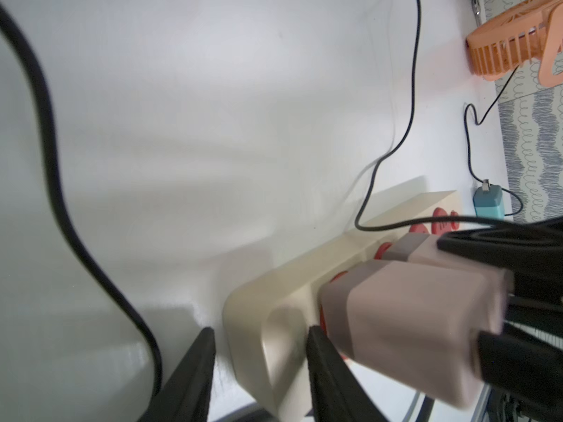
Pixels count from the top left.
estimated depth of the spot at (57, 32): 7 centimetres
estimated depth of the spot at (542, 255): 9 centimetres
estimated depth of the spot at (108, 233): 8 centimetres
estimated depth of the spot at (452, 357): 7 centimetres
estimated depth of the spot at (368, 133): 19 centimetres
